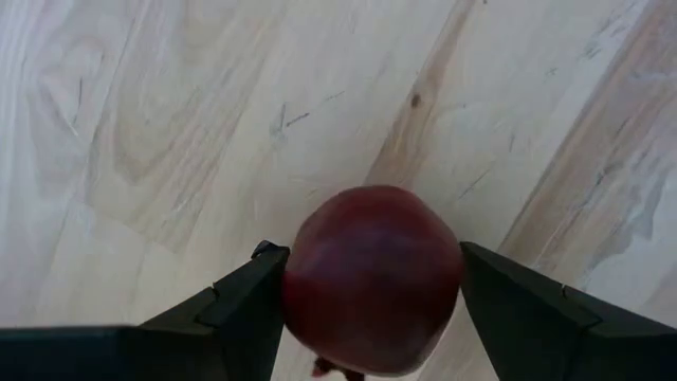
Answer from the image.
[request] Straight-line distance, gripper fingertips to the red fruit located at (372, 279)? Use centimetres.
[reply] 3.1 cm
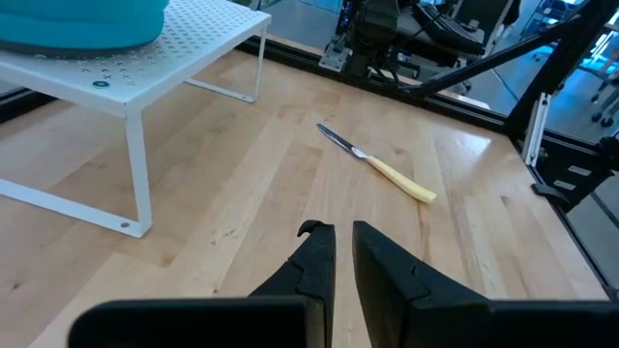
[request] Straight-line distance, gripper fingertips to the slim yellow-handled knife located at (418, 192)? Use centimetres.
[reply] 33.4 cm
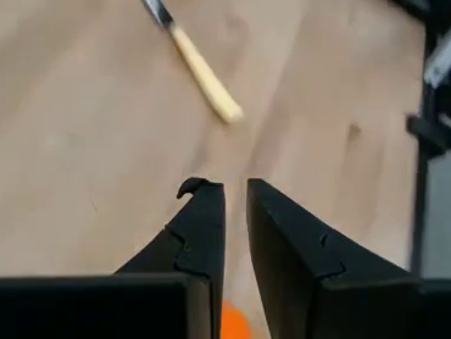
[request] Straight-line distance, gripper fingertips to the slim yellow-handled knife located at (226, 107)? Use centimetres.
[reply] 25.4 cm
